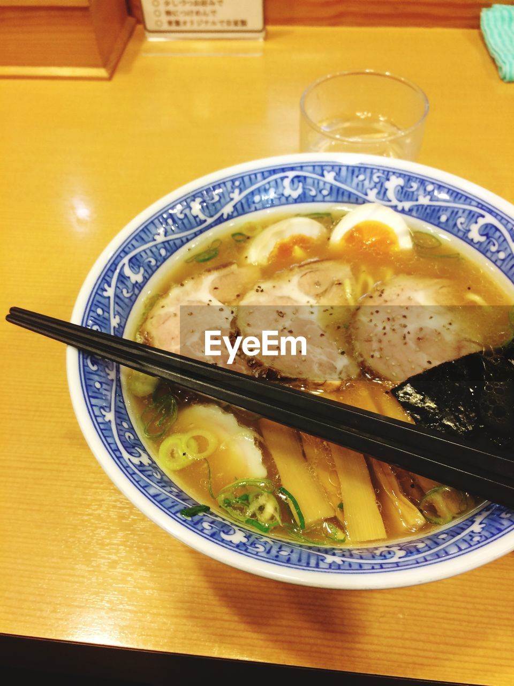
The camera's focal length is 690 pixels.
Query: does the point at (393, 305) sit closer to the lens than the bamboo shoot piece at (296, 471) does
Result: No.
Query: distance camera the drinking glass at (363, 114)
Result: 45.6 centimeters.
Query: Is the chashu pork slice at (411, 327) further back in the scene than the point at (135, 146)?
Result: No.
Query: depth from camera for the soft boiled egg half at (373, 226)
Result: 35.4 centimeters.
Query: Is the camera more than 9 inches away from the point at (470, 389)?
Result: Yes.
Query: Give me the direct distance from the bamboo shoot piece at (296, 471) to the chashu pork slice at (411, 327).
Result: 9.3 centimeters.
